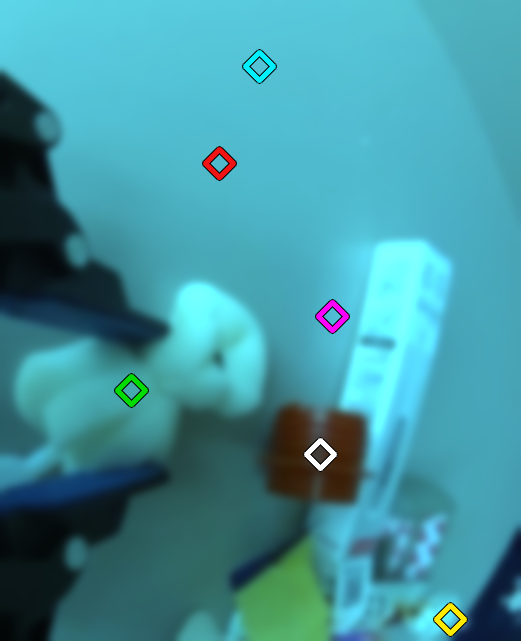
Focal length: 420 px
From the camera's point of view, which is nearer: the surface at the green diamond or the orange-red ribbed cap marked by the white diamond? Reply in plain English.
The nearer one is the surface at the green diamond.
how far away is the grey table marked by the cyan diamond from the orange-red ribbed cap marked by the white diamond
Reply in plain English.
Estimated: 0.148 meters.
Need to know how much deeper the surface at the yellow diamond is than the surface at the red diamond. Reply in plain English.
It's 0.035 meters farther away.
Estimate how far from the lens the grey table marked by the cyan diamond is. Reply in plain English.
Around 0.145 meters.
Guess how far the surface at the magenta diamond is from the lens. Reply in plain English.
I'd say 0.174 meters.
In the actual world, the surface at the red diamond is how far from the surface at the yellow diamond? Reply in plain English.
Around 0.257 meters.
